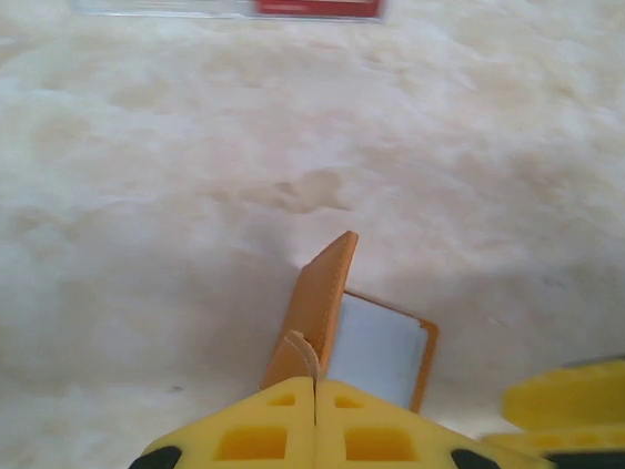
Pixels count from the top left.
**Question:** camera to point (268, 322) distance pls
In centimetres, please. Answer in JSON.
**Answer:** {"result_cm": 22.5}

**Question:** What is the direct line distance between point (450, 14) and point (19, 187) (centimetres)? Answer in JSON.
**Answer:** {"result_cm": 30.4}

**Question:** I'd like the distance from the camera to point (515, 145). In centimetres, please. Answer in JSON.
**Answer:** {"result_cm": 29.9}

